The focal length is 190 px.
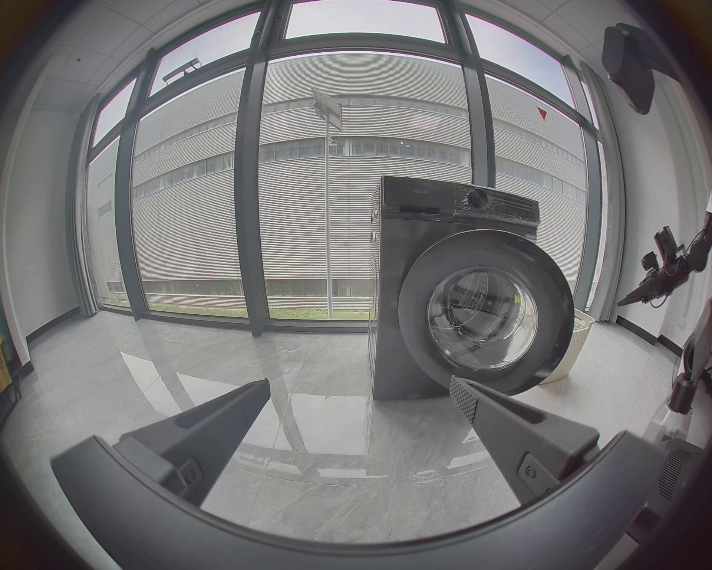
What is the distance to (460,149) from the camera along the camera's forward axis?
100.2cm

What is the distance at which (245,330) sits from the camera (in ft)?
4.181

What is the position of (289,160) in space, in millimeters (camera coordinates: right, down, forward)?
(-406, -775, 1035)

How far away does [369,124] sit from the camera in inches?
38.12

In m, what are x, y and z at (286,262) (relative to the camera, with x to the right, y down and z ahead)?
(-0.450, -0.147, 1.225)

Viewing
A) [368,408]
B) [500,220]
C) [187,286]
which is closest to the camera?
[500,220]

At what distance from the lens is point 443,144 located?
39.21 inches

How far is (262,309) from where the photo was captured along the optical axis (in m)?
1.248

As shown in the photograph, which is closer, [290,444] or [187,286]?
[290,444]

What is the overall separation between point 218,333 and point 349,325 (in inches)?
37.93

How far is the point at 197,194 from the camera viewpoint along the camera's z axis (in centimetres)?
106.0

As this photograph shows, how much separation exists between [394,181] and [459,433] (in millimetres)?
883

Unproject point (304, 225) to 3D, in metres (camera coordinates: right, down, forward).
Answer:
(-0.317, -0.373, 1.157)

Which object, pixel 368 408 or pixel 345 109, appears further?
pixel 345 109

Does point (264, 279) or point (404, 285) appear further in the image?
point (264, 279)

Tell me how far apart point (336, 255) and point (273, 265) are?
437 mm

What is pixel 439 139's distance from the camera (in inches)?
38.86

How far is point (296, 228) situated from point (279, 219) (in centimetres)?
13.2

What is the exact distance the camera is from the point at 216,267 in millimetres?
1226

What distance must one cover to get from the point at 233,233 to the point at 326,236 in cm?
65.1

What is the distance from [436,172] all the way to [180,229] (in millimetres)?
1878

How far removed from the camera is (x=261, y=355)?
101.4 cm

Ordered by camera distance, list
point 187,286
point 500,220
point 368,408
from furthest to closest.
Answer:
point 187,286, point 368,408, point 500,220
